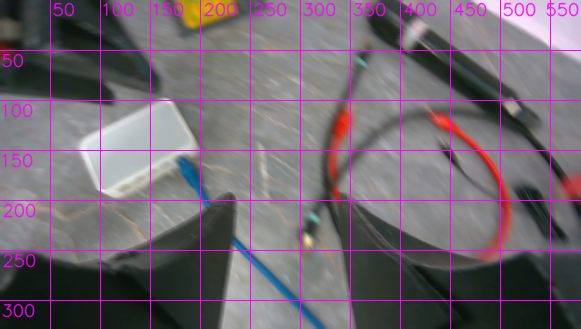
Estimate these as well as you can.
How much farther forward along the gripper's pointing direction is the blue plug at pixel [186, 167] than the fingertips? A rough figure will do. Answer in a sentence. I'd say 0.11 m.
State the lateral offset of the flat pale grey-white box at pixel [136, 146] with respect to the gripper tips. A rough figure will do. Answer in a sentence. That's 0.16 m to the left.
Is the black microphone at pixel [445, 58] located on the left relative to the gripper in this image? no
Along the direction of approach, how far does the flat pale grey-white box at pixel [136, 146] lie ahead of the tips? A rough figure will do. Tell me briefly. Around 0.13 m forward.
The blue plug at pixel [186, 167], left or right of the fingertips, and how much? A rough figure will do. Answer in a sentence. That's 0.10 m to the left.
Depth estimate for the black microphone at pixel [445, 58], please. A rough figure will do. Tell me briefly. Somewhere near 0.34 m.
